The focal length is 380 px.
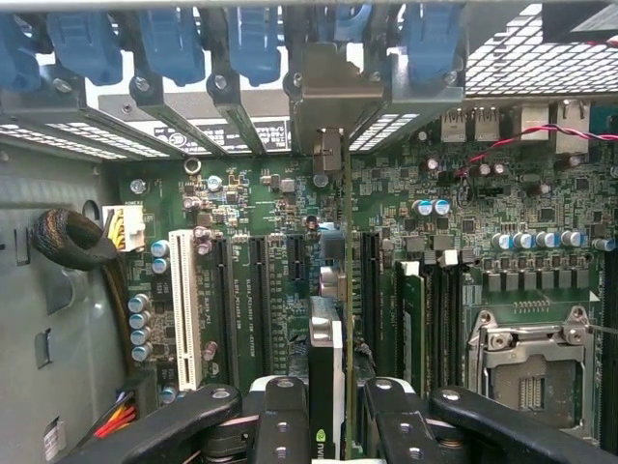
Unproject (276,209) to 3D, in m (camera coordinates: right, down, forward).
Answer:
(-0.017, -0.015, 0.211)

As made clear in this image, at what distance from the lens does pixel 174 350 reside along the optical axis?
21.4cm

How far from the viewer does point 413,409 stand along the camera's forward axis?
93mm

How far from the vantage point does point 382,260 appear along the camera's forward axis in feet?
0.704

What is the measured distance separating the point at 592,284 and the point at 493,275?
0.063 m

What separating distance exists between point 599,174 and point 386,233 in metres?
0.128

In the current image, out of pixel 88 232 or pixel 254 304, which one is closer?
pixel 88 232

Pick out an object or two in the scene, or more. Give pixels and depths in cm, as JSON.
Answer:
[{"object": "green motherboard", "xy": [280, 193], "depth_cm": 21.0}, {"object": "processor socket", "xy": [526, 358], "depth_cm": 21.7}, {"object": "gpu", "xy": [325, 372], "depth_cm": 12.1}]

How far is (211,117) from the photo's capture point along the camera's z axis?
0.201 meters

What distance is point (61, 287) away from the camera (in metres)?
0.165

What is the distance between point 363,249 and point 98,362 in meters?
0.149

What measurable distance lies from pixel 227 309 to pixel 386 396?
13.0 cm

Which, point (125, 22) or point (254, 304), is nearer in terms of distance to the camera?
point (125, 22)

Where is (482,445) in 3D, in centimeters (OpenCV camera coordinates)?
(4.1, 4.9, 8.9)

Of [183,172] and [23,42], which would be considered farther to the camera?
[183,172]

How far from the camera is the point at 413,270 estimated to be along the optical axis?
197 millimetres

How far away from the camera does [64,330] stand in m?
0.166

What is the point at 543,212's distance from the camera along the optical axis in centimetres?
21.5
